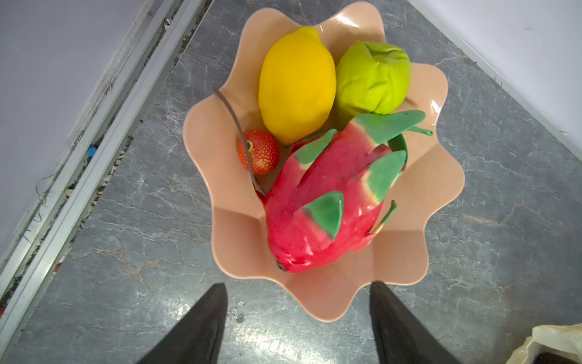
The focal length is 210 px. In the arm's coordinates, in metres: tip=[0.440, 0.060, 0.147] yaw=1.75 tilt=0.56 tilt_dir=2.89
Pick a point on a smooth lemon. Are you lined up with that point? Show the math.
Smooth lemon: pixel (297, 85)
Spot straight below the gripper: (271, 256)
Offset right in the image ≈ 0.017 m
Offset up in the image ≈ 0.117 m
Image right, in the arm's axes = (cos(yaw), sin(yaw)) = (cos(1.75), sin(1.75)) = (-0.178, 0.984)
Image up, in the arm's axes = (-sin(yaw), cos(yaw)) = (-0.984, -0.178)
Move = offset right × image right + offset up × image up = 0.017 × (-0.178, 0.984) + 0.117 × (-0.984, -0.178) = (-0.118, -0.004) m
Target = tip + move = (0.440, 0.060) + (-0.118, -0.004) = (0.322, 0.056) m
Distance to move = √((-0.118)² + (-0.004)²) = 0.118 m
Lined up (within 0.02 m)? 0.118 ≥ 0.02, so no
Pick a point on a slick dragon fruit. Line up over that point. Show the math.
Slick dragon fruit: pixel (327, 201)
Spot straight below the gripper: (271, 256)
Offset right in the image ≈ 0.029 m
Offset up in the image ≈ 0.040 m
Image right, in the arm's axes = (cos(yaw), sin(yaw)) = (cos(1.75), sin(1.75)) = (-0.178, 0.984)
Image up, in the arm's axes = (-sin(yaw), cos(yaw)) = (-0.984, -0.178)
Move = offset right × image right + offset up × image up = 0.029 × (-0.178, 0.984) + 0.040 × (-0.984, -0.178) = (-0.045, 0.021) m
Target = tip + move = (0.440, 0.060) + (-0.045, 0.021) = (0.395, 0.081) m
Distance to move = √((-0.045)² + 0.021²) = 0.050 m
Already lined up (within 0.02 m)? 0.050 ≥ 0.02, so no
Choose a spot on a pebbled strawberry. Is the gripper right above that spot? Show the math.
Pebbled strawberry: pixel (259, 151)
Spot straight below the gripper: (271, 256)
Offset right in the image ≈ -0.007 m
Offset up in the image ≈ 0.075 m
Image right, in the arm's axes = (cos(yaw), sin(yaw)) = (cos(1.75), sin(1.75)) = (-0.178, 0.984)
Image up, in the arm's axes = (-sin(yaw), cos(yaw)) = (-0.984, -0.178)
Move = offset right × image right + offset up × image up = -0.007 × (-0.178, 0.984) + 0.075 × (-0.984, -0.178) = (-0.073, -0.020) m
Target = tip + move = (0.440, 0.060) + (-0.073, -0.020) = (0.367, 0.040) m
Distance to move = √((-0.073)² + (-0.020)²) = 0.076 m
Lined up (within 0.02 m)? 0.076 ≥ 0.02, so no
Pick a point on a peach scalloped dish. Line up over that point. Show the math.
Peach scalloped dish: pixel (239, 239)
Spot straight below the gripper: (271, 256)
Offset right in the image ≈ -0.023 m
Offset up in the image ≈ 0.007 m
Image right, in the arm's axes = (cos(yaw), sin(yaw)) = (cos(1.75), sin(1.75)) = (-0.178, 0.984)
Image up, in the arm's axes = (-sin(yaw), cos(yaw)) = (-0.984, -0.178)
Move = offset right × image right + offset up × image up = -0.023 × (-0.178, 0.984) + 0.007 × (-0.984, -0.178) = (-0.003, -0.024) m
Target = tip + move = (0.440, 0.060) + (-0.003, -0.024) = (0.437, 0.036) m
Distance to move = √((-0.003)² + (-0.024)²) = 0.024 m
Already lined up (within 0.02 m)? 0.024 ≥ 0.02, so no
